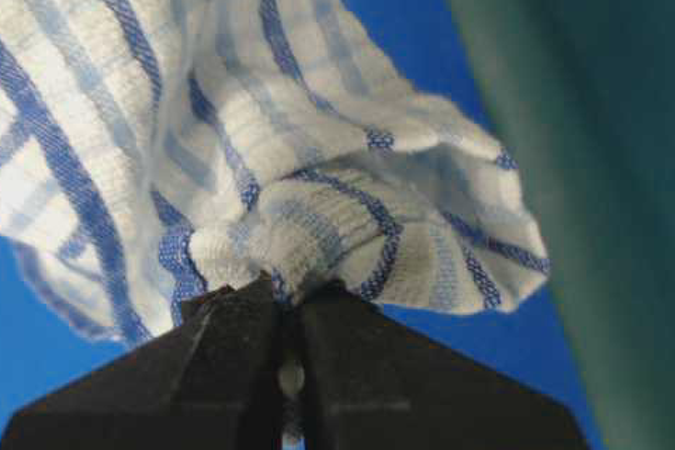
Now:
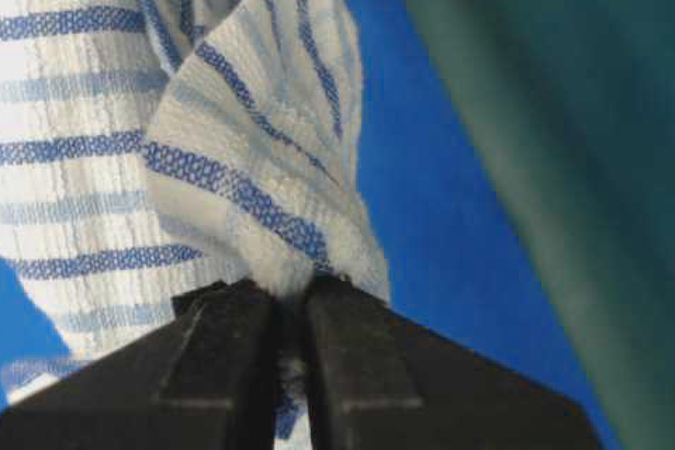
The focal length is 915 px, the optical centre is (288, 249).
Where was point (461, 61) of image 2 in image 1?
out of view
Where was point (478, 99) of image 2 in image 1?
[475, 17]
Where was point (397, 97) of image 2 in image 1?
[393, 6]
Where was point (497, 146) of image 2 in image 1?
[487, 69]
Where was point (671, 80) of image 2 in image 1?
out of view
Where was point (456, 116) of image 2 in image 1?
[450, 32]
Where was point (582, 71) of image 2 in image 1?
[589, 7]
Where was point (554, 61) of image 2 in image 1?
out of view
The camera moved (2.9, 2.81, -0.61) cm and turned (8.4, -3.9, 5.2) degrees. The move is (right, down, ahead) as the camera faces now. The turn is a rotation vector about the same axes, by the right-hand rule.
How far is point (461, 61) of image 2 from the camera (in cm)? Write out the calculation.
Same point in image 1: out of view, so can't triangulate
Estimated depth ≈ 69.6 cm
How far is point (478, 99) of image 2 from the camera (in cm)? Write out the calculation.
Same point in image 1: (475, 17)
Lens distortion: small
Corrected for the turn = (475, 17) rotated by (-8.4, 3.9, -5.2) degrees = (519, 135)
Disparity in x = 519 - 478 = 41 px
Pixels from centre = 519 - 288 = 231 px
Depth = (focal length × move right - pixels from centre × move ahead) / disparity = (915 × 2.9 - 231 × (-0.61)) / 41 = (2653.5 - (-140.91)) / 41 = 2794.41 / 41 = 68.2 cm
